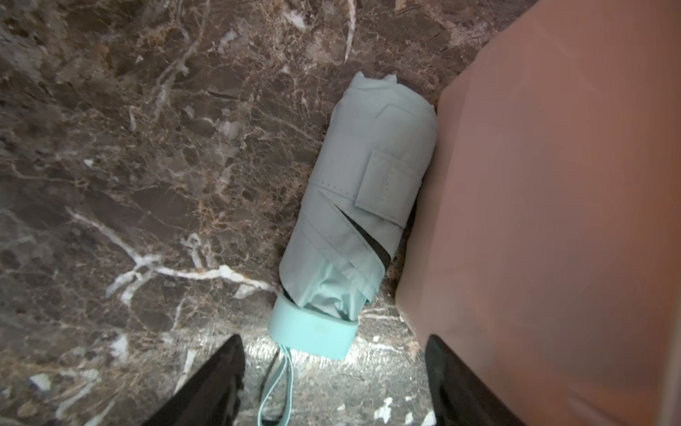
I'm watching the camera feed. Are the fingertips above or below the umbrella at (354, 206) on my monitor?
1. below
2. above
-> 1. below
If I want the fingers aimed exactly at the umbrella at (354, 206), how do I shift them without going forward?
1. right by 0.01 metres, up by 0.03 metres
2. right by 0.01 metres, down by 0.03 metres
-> 1. right by 0.01 metres, up by 0.03 metres
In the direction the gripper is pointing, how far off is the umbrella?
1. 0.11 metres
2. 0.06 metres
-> 2. 0.06 metres
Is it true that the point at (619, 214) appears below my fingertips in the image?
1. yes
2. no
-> 2. no
